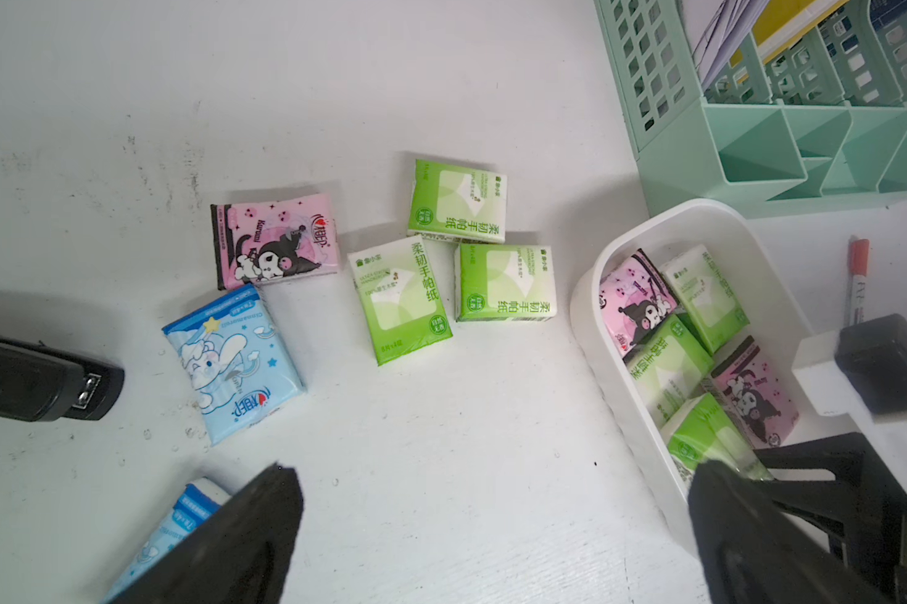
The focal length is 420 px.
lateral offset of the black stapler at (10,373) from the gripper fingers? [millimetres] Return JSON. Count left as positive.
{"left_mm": 246}
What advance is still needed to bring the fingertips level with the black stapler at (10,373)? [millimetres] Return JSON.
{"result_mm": 97}
